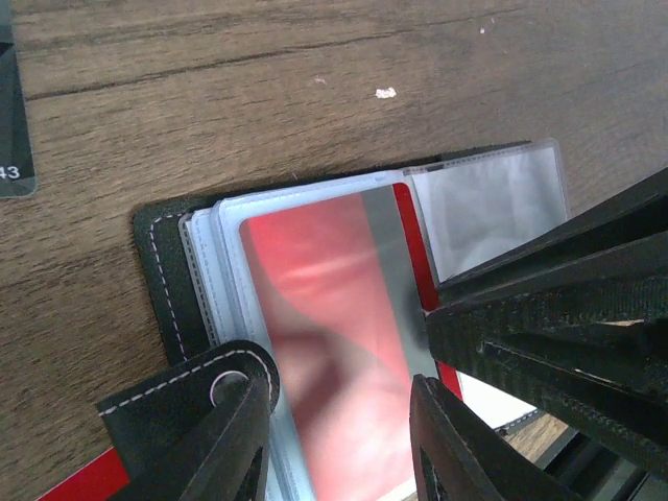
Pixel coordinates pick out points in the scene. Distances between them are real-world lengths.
How much is the distance from the spot at (20, 312) to the spot at (151, 73)? Answer: 6.7 cm
Which of the spot at (20, 312) or the spot at (498, 425) is the shorter distance from the camera? Answer: the spot at (20, 312)
Is the spot at (175, 378) farther from the camera than the spot at (549, 356), or is it the other way around? Answer: the spot at (549, 356)
Depth reading at the spot at (151, 73)? Answer: 10.7 cm
